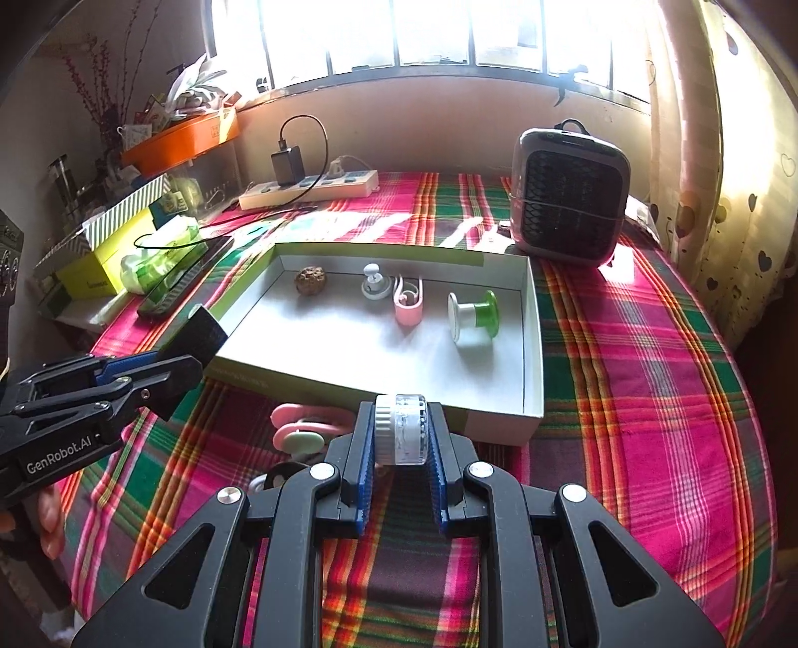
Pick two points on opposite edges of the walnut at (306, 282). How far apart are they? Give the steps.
True size ~ 2.9 cm
Opposite edges: (296, 288), (325, 273)
Apparent size = sqrt((325 - 296)**2 + (288 - 273)**2) = 33 px
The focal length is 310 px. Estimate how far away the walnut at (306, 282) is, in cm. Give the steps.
Distance from the camera = focal length * true size / apparent size = 310 * 2.9 / 33 = 27.2 cm
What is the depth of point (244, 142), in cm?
55.0
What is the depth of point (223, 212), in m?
0.513
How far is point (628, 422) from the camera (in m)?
0.156
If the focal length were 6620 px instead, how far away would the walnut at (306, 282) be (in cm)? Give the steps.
Distance from the camera = focal length * true size / apparent size = 6620 * 2.9 / 33 = 581.8 cm
